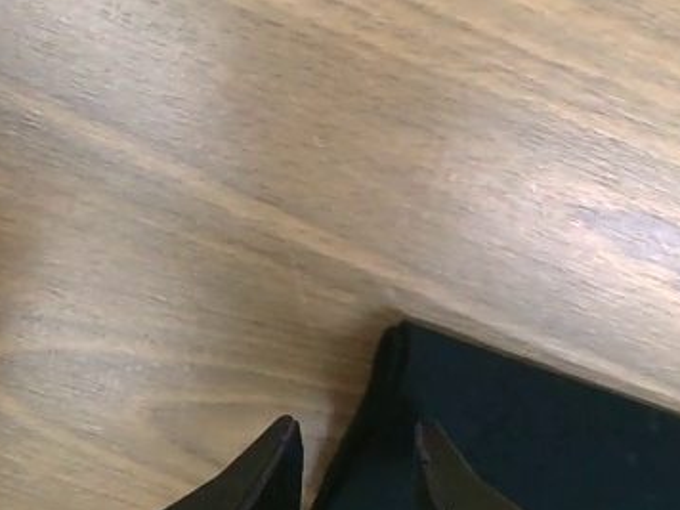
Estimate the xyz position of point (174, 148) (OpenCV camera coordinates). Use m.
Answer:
(-0.032, -0.021, 0.154)

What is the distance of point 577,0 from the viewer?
0.498 ft

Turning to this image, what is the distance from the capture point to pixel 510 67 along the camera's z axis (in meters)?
0.154

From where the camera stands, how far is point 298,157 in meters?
0.155

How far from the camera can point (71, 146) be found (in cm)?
15.3

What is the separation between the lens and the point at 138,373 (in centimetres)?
16.3

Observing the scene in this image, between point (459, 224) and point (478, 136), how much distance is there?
1.8 cm

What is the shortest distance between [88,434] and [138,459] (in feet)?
0.040

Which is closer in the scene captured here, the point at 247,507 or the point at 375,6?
the point at 247,507

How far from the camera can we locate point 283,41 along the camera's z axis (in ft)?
0.494

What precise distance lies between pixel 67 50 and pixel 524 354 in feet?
0.369

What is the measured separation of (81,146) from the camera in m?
0.153

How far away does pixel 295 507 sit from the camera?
0.134 meters

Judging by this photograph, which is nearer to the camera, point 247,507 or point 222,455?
point 247,507

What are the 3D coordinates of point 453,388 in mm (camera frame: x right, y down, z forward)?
(26, 30, 166)

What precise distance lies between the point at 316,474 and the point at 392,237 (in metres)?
0.058

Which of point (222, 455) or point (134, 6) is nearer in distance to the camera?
point (134, 6)

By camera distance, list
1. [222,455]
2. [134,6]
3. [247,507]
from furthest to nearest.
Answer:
[222,455], [134,6], [247,507]

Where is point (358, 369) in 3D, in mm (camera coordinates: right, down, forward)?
(4, 26, 166)

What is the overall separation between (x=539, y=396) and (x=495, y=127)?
0.200 ft

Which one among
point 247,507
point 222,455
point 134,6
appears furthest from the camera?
point 222,455

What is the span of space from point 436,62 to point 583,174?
3.9cm

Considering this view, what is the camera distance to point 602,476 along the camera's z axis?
0.172 meters
